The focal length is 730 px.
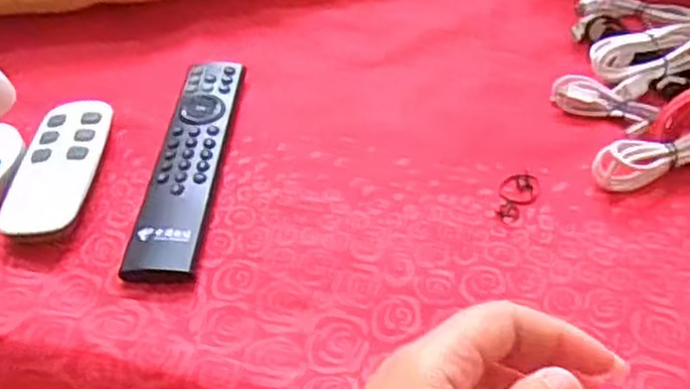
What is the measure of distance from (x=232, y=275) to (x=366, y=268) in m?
0.074

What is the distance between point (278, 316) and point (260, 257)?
43 mm

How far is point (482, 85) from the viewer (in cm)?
50.5

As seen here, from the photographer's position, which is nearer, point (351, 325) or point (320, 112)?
point (351, 325)

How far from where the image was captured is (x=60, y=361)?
0.376 m

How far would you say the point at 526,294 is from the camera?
1.237ft

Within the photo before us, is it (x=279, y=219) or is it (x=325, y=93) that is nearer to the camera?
(x=279, y=219)

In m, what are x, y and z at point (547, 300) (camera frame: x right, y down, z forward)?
(0.103, 0.054, 0.373)

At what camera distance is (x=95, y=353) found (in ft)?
1.200

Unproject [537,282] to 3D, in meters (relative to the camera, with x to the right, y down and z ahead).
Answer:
(0.100, 0.046, 0.381)

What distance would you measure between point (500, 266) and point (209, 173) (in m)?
0.185

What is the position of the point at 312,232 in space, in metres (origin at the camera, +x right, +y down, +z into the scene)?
(-0.019, 0.022, 0.420)

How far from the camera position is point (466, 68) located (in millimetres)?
518

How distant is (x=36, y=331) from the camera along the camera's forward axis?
1.258ft

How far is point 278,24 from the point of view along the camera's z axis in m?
0.594

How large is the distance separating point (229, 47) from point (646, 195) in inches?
12.65

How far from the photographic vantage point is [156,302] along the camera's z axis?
39.6 cm

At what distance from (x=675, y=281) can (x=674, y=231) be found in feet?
0.116

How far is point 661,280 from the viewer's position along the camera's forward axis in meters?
0.376

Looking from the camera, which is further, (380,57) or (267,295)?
(380,57)

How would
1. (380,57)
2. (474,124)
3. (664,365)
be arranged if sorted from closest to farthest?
(664,365), (474,124), (380,57)

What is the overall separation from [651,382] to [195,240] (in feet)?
0.815

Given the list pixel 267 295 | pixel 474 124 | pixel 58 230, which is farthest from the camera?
pixel 474 124
